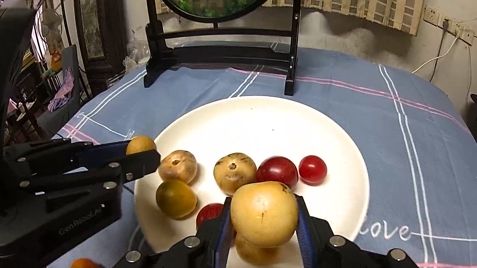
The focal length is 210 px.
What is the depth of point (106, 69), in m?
1.121
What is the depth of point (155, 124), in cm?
30.4
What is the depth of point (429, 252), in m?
0.152
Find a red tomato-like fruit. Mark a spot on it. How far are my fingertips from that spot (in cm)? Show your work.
Where the fingertips would meet: pixel (267, 207), depth ≈ 12.9 cm
Red tomato-like fruit: pixel (276, 168), depth ≈ 19.7 cm
Forward = object depth - fingertip depth = 19.7 - 12.9 = 6.8 cm
Right of the fingertips ≈ 1.0 cm
Down from the fingertips ≈ -1.9 cm
Distance = sqrt(forward^2 + right^2 + down^2) = sqrt(6.8^2 + 1.0^2 + (-1.9)^2) = 7.1 cm
